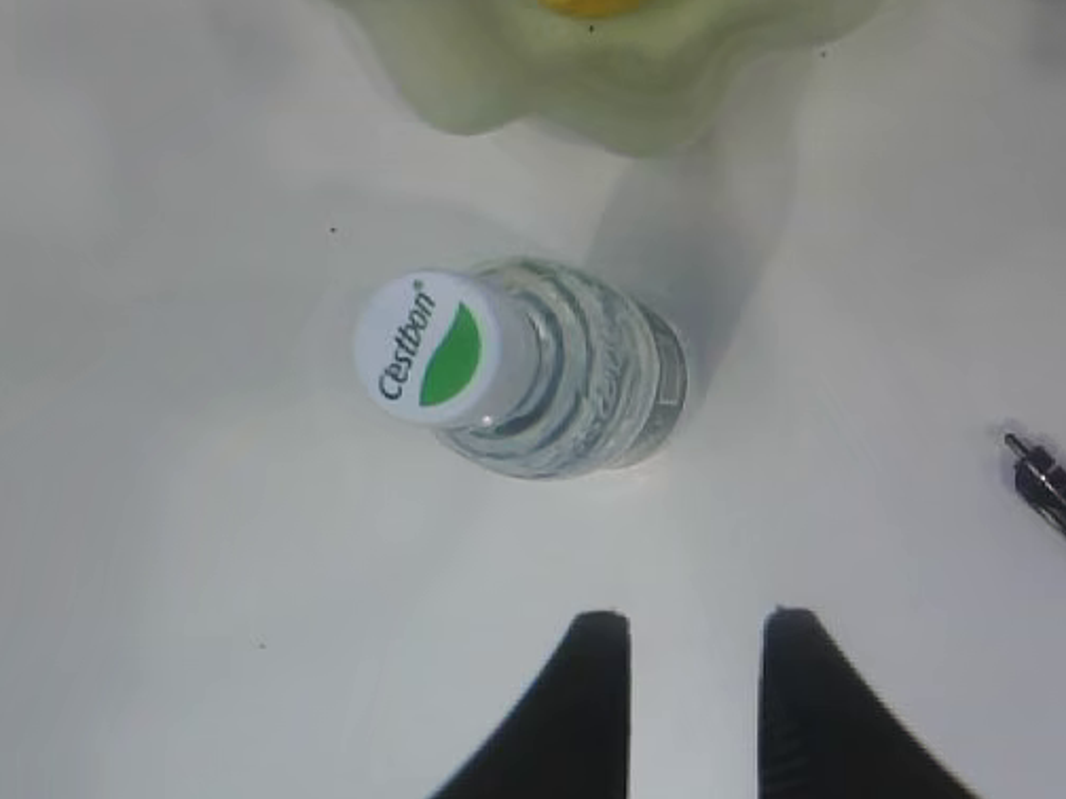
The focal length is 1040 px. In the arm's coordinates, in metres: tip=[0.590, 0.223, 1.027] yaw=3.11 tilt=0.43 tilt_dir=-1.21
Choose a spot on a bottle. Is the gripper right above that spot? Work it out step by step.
Bottle: pixel (538, 373)
Where the gripper would land: (806, 524)
Gap right in the image ≈ -0.049 m
Gap up in the image ≈ 0.043 m
Image right, in the arm's axes = (cos(yaw), sin(yaw)) = (cos(3.11), sin(3.11)) = (-1.000, 0.032)
Image up, in the arm's axes = (-sin(yaw), cos(yaw)) = (-0.032, -1.000)
Move = gap right × image right + gap up × image up = -0.049 × (-1.000, 0.032) + 0.043 × (-0.032, -1.000) = (0.048, -0.045) m
Target = tip + move = (0.590, 0.223) + (0.048, -0.045) = (0.638, 0.178) m
Distance to move = √(0.048² + (-0.045)²) = 0.066 m
Lined up (within 0.02 m)? 0.066 ≥ 0.02, so no
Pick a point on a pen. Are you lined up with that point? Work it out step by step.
Pen: pixel (1045, 485)
Where the gripper would land: (806, 524)
Gap right in the image ≈ 0.080 m
Gap up in the image ≈ 0.016 m
Image right, in the arm's axes = (cos(yaw), sin(yaw)) = (cos(3.11), sin(3.11)) = (-1.000, 0.032)
Image up, in the arm's axes = (-sin(yaw), cos(yaw)) = (-0.032, -1.000)
Move = gap right × image right + gap up × image up = 0.080 × (-1.000, 0.032) + 0.016 × (-0.032, -1.000) = (-0.081, -0.013) m
Target = tip + move = (0.590, 0.223) + (-0.081, -0.013) = (0.509, 0.210) m
Distance to move = √((-0.081)² + (-0.013)²) = 0.082 m
Lined up (within 0.02 m)? 0.082 ≥ 0.02, so no
